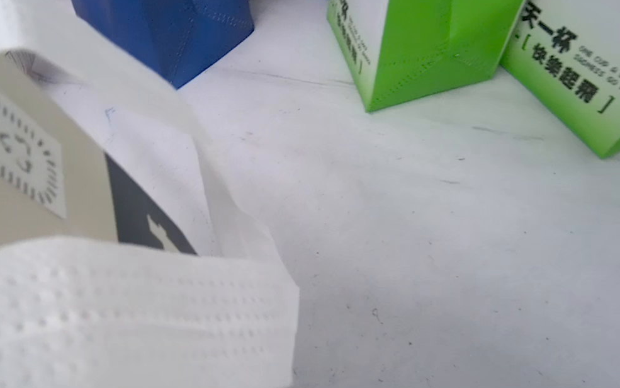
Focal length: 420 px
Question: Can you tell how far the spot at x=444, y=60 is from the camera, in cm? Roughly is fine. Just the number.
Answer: 36

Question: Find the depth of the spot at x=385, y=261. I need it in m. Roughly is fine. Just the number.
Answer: 0.31

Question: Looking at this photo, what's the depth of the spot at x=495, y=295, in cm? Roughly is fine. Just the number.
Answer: 30

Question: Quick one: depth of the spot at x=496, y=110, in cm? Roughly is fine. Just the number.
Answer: 39

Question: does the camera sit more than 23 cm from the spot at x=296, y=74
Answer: Yep.

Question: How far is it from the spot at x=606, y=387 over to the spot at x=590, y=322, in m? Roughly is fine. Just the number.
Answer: 0.04

